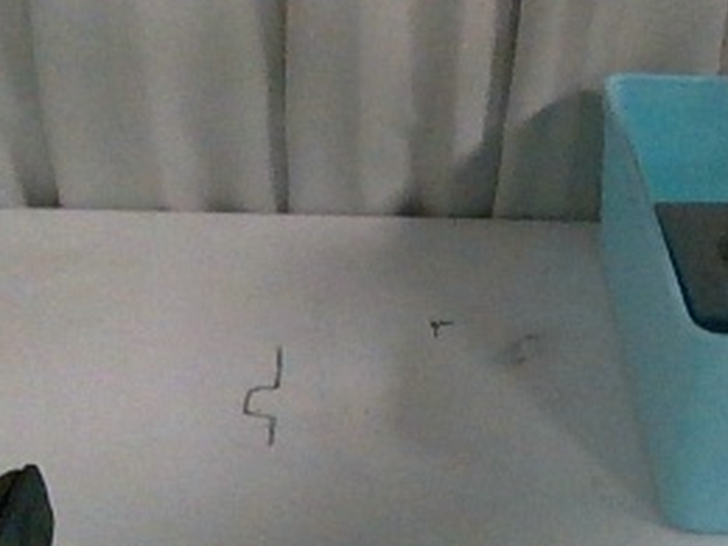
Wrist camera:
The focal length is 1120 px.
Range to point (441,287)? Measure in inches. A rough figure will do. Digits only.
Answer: 23
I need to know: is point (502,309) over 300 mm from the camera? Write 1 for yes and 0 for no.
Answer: 1
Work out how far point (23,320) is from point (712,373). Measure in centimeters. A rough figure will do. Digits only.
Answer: 34
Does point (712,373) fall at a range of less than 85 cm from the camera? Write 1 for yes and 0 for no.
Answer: 1
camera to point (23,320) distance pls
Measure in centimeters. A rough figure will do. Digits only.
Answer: 57
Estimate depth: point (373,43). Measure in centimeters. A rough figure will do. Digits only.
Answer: 58
